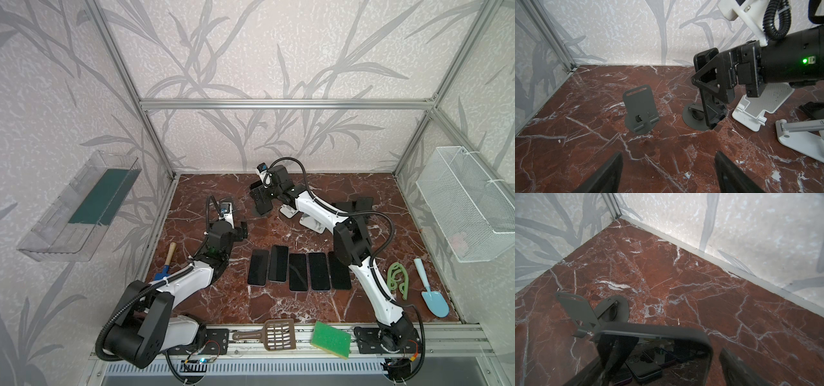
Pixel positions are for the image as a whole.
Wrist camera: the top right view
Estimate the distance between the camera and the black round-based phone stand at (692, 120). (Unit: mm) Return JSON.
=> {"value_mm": 282}
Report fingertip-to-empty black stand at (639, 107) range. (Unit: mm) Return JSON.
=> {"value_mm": 142}
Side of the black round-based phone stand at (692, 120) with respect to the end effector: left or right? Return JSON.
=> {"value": "right"}
